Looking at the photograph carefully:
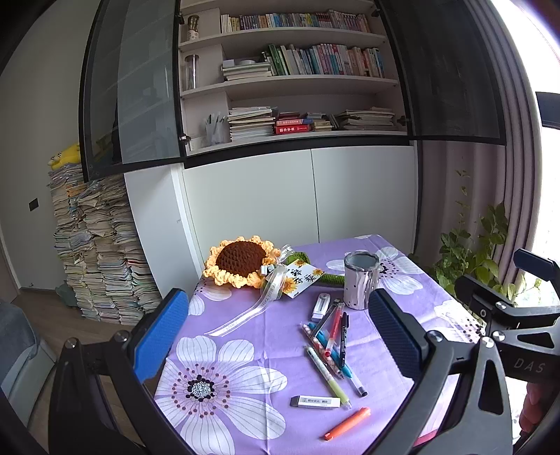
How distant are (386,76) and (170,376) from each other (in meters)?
1.405

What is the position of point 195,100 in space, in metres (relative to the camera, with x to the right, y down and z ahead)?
(-0.375, -0.564, 0.769)

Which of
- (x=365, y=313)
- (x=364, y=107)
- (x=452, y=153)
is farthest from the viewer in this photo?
(x=364, y=107)

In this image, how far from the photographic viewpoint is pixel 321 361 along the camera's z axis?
0.289 meters

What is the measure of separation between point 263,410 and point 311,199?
774 mm

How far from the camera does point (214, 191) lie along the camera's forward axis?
0.828m

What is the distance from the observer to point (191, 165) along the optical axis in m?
0.804

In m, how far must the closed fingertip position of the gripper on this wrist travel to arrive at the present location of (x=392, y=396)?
0.262

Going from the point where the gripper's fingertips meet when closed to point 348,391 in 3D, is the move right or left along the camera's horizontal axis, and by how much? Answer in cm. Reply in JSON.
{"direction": "right", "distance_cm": 9.6}

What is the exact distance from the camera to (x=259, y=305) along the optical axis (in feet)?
1.467

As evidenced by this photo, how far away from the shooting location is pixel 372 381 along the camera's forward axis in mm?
235

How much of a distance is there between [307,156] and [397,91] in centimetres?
61.5

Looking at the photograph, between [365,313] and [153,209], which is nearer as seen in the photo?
[365,313]

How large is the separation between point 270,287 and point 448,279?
0.620 metres

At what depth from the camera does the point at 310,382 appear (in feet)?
0.841

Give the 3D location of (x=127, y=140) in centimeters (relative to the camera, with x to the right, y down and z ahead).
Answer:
(-60.2, -34.7, 63.4)

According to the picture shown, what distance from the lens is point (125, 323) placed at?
1.045 metres

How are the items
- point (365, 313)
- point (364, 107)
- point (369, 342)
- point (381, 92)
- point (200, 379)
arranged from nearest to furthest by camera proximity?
point (200, 379)
point (369, 342)
point (365, 313)
point (381, 92)
point (364, 107)

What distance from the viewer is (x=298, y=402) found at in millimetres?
218

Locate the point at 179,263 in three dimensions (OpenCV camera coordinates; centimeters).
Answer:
(-44.1, 14.9, 84.7)

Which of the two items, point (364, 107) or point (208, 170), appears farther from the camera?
point (364, 107)

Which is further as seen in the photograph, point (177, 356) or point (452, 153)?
point (452, 153)

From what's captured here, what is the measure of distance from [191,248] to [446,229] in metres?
1.165

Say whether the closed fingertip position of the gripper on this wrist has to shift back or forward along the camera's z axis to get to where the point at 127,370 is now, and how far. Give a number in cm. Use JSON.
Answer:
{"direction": "back", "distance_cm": 8.4}

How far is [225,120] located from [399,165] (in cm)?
80.6

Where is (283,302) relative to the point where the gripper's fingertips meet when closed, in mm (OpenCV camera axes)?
(6, 126, 321)

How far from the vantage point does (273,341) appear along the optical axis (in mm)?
346
